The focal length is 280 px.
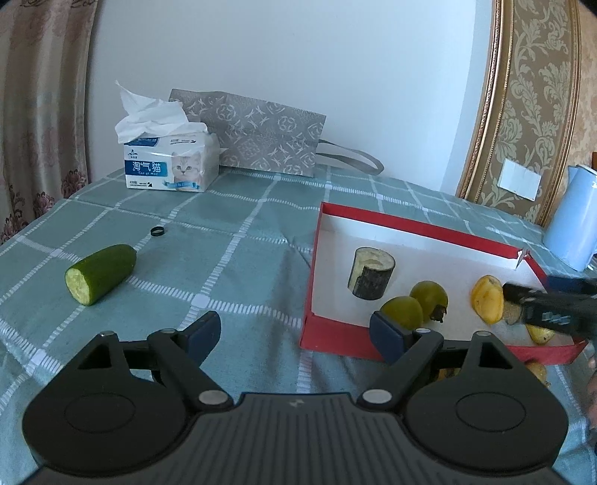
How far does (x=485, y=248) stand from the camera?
1.067 feet

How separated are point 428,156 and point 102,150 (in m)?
1.108

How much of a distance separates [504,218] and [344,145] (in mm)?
484

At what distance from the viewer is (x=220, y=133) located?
0.451 m

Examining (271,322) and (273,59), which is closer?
(271,322)

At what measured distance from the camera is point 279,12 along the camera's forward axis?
0.569 meters

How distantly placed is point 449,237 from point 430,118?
21.13 inches

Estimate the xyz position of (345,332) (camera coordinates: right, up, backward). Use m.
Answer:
(0.030, -0.053, -0.167)

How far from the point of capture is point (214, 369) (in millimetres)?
159

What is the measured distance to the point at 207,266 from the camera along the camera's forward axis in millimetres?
246

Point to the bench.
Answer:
(231, 239)

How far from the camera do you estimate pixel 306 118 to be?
1.473 feet

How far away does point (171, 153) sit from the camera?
344 millimetres

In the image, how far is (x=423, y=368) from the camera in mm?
72

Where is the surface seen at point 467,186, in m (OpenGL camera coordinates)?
(0.477, 0.173, -0.662)

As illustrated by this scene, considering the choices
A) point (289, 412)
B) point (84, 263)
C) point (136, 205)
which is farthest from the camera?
point (136, 205)

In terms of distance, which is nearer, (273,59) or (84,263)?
(84,263)

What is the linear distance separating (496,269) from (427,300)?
0.684 ft
